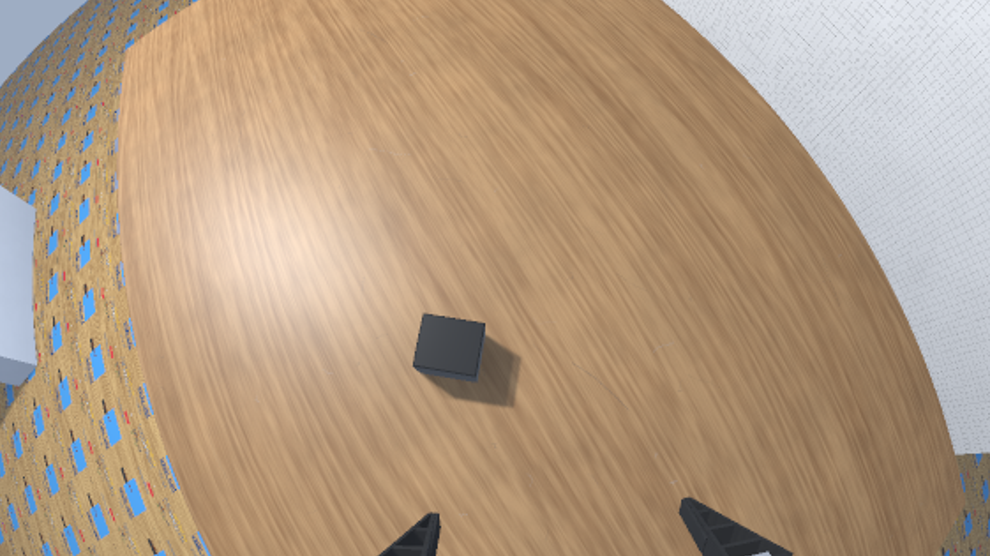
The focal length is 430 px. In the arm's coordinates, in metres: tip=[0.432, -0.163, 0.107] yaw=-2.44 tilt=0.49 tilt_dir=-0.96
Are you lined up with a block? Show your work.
Block: pixel (449, 348)
Spot straight below the gripper: (532, 481)
Gap right in the picture ≈ -0.047 m
Gap up in the picture ≈ 0.080 m
Picture right, in the arm's axes = (cos(yaw), sin(yaw)) = (cos(-2.44), sin(-2.44)) = (-0.764, -0.645)
Picture up, in the arm's axes = (-sin(yaw), cos(yaw)) = (0.645, -0.764)
Move = gap right × picture right + gap up × picture up = -0.047 × (-0.764, -0.645) + 0.080 × (0.645, -0.764) = (0.088, -0.031) m
Goal = tip + move = (0.432, -0.163) + (0.088, -0.031) = (0.520, -0.194) m
Distance to move = √(0.088² + (-0.031)²) = 0.093 m
Lined up (within 0.02 m)? 0.093 ≥ 0.02, so no
